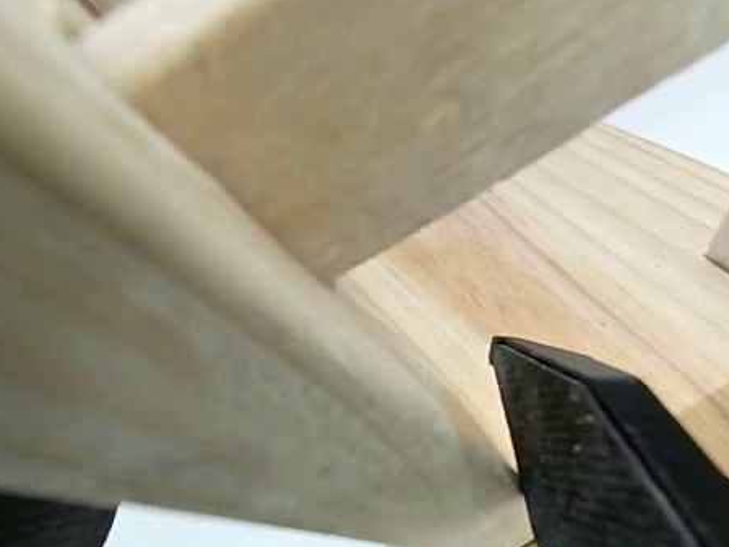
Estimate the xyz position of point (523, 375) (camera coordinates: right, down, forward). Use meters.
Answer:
(0.028, 0.018, 0.089)

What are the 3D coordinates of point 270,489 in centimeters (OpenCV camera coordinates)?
(-1.1, 2.5, 5.5)

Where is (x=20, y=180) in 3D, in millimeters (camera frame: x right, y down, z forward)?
(-23, -6, 32)

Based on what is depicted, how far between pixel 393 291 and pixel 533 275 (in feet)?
0.164

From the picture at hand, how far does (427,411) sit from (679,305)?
0.129m

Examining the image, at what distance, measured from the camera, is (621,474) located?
0.206 feet

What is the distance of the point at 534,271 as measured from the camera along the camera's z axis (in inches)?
7.18

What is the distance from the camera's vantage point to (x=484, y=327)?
0.169 m

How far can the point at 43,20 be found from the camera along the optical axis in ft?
0.124

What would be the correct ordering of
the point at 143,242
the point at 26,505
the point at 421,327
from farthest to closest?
the point at 421,327 > the point at 26,505 > the point at 143,242

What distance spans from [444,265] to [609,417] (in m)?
0.130

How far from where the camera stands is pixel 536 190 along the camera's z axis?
21.5 centimetres

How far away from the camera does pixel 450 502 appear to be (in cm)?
7.7

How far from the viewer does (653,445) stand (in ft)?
0.204

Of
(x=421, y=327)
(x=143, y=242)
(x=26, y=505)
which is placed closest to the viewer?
(x=143, y=242)

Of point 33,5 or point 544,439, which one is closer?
point 33,5

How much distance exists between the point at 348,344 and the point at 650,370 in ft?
0.407

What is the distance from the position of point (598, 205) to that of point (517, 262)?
0.043 metres

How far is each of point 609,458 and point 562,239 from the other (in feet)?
0.453

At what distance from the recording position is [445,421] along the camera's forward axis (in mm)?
67

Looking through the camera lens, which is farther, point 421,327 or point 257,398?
point 421,327

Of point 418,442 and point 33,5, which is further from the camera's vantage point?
point 418,442

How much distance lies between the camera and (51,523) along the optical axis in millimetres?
66
